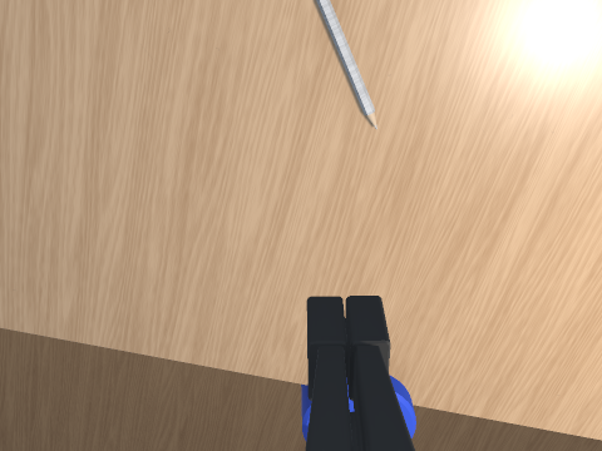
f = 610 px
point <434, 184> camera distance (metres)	0.401
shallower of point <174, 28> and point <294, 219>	point <174, 28>
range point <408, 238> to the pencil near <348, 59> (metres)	0.133
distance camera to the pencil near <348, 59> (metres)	0.355
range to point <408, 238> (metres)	0.421
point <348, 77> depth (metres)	0.366
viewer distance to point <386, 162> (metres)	0.393
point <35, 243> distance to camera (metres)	0.418
